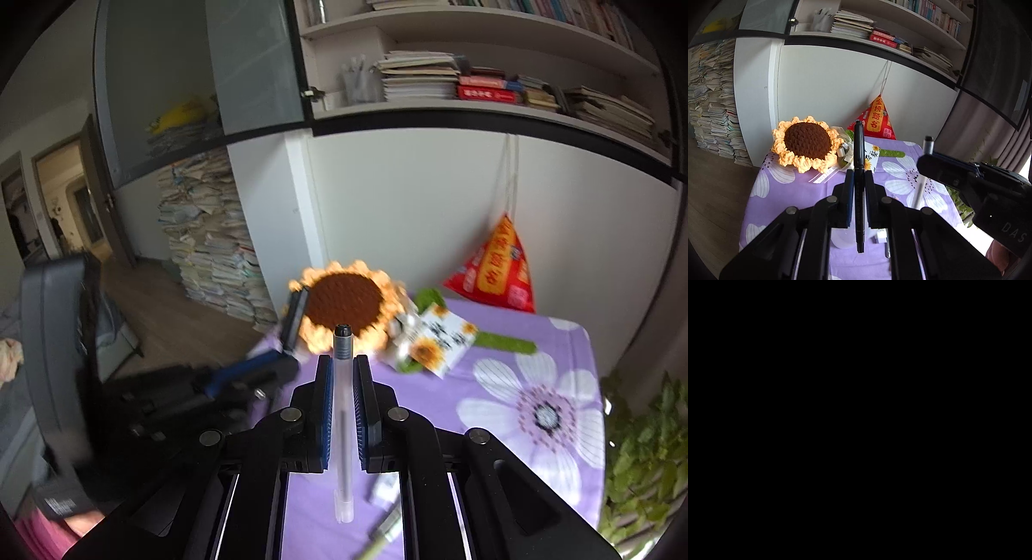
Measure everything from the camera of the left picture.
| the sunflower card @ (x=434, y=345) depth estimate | 36.0 cm |
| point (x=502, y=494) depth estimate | 4.1 cm |
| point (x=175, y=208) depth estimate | 112.8 cm |
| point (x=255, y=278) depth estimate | 110.6 cm |
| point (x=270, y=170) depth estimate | 64.4 cm |
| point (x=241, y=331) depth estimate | 128.3 cm |
